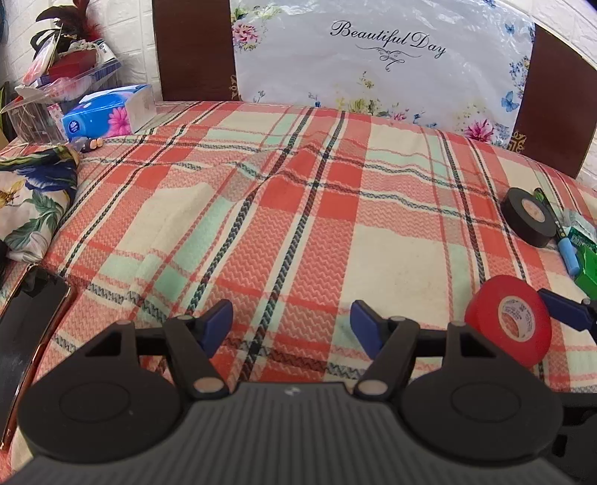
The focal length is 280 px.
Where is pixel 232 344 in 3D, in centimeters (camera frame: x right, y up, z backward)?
(-3.2, -5.8, -14.5)

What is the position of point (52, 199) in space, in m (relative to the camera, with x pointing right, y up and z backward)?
(-0.240, 0.041, -0.202)

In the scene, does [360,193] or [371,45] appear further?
[371,45]

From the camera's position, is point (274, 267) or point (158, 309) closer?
point (158, 309)

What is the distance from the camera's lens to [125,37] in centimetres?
37.1

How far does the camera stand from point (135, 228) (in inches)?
8.15

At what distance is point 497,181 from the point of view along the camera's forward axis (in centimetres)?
26.7

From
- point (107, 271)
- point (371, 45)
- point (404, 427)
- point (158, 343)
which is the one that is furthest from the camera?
point (371, 45)

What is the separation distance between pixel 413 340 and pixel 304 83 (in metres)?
0.412

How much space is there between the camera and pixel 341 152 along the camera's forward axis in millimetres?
282

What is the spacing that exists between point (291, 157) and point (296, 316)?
17.2cm

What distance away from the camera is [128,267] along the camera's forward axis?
0.180 metres

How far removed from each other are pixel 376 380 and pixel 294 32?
0.429 m

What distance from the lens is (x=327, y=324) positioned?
0.157m

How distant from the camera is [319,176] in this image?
25.4cm

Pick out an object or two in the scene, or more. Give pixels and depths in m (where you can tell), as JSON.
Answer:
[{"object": "blue tissue box", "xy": [108, 112], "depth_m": 0.296}, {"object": "floral cloth", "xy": [30, 198]}, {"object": "brown headboard", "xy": [194, 49], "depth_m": 0.368}, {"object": "dark phone", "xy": [26, 336]}]

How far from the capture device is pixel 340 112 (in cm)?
37.5

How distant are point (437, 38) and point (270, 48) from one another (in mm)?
250
